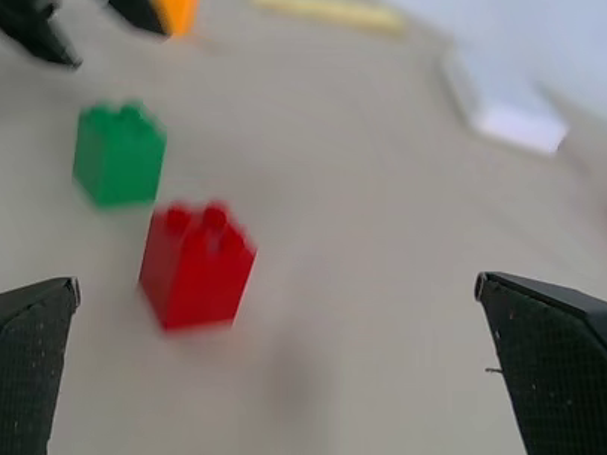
Measured from the camera, the farther of the surface at (473, 121) and the surface at (500, 319) is the surface at (473, 121).
The range from the camera to the surface at (5, 413) is seven centimetres.
The surface at (111, 111) has a depth from the camera of twenty-seven centimetres.
The vector from the surface at (302, 424) to the surface at (522, 375) has a length of thirteen centimetres.
From the lens, the surface at (302, 424) is about twenty centimetres away.
